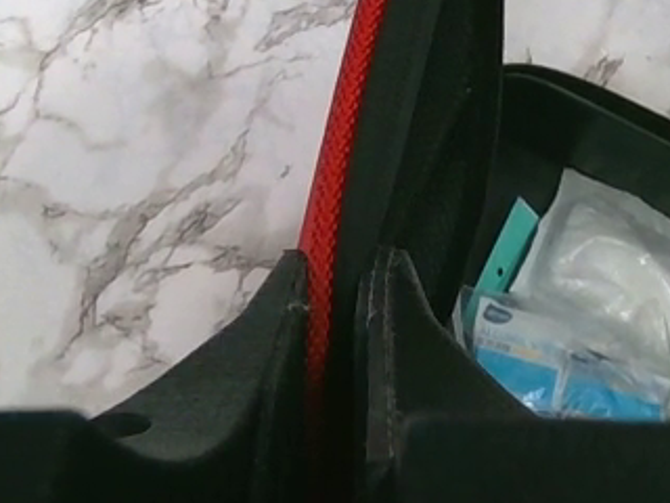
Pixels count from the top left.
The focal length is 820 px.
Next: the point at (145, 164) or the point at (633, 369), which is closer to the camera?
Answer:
The point at (633, 369) is nearer the lens.
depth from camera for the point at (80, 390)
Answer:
The depth is 17.4 in.
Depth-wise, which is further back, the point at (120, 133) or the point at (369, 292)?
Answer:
The point at (120, 133) is more distant.
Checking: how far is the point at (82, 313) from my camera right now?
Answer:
Looks like 17.7 in.
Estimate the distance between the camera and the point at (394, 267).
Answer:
It's roughly 5.1 in from the lens.
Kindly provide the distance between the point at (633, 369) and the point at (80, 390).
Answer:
roughly 11.0 in
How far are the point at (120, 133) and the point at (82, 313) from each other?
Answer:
4.1 in or so.
